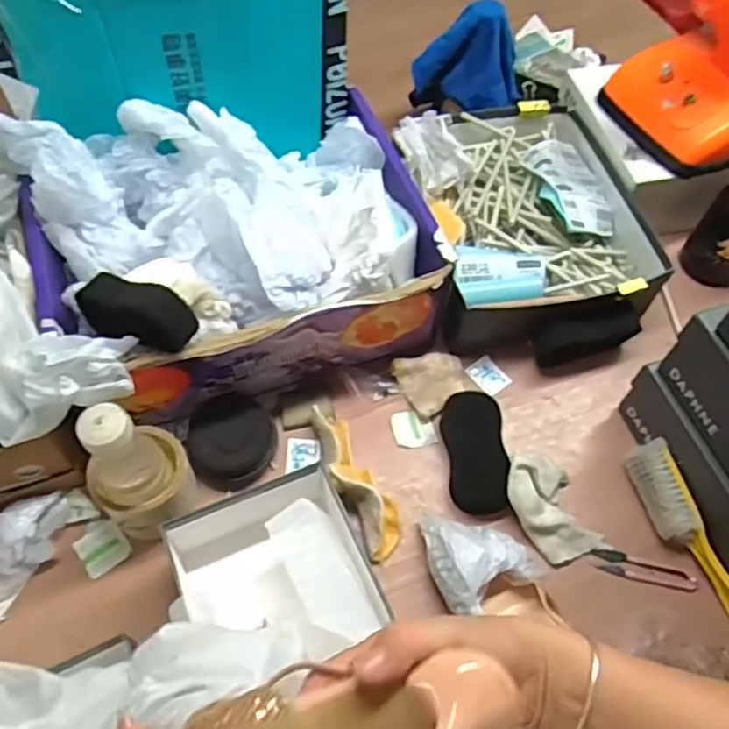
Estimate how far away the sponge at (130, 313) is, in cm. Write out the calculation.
Edges: (75, 296), (199, 327)
True span ~ 11.8 cm
Span in the image = sqrt((199 - 75)**2 + (327 - 296)**2) = 128 px
Focal length ~ 660 px
Depth = focal length * true span / span in the image = 660 * 11.8 / 128 = 60.8 cm
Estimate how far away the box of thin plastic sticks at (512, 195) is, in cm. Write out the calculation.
Edges: (558, 110), (557, 364)
True span ~ 32.1 cm
Span in the image = sqrt((558 - 557)**2 + (364 - 110)**2) = 254 px
Depth = focal length * true span / span in the image = 660 * 32.1 / 254 = 83.4 cm
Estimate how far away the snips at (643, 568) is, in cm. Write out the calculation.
Edges: (590, 554), (697, 584)
True span ~ 11.3 cm
Span in the image = sqrt((697 - 590)**2 + (584 - 554)**2) = 111 px
Depth = focal length * true span / span in the image = 660 * 11.3 / 111 = 67.2 cm
